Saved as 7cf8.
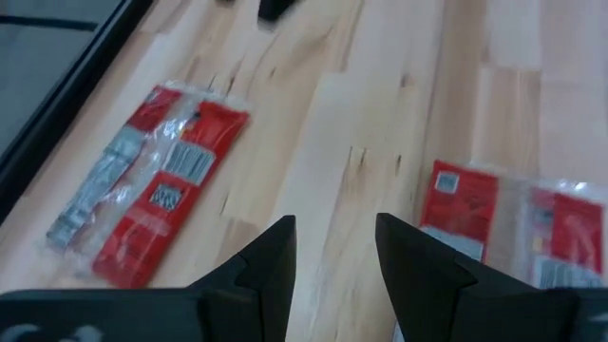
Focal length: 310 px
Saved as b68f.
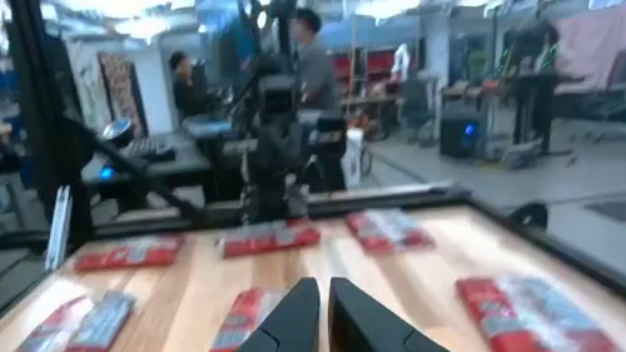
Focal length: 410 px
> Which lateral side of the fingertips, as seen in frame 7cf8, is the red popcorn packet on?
Left
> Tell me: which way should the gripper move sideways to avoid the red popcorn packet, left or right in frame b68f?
Left
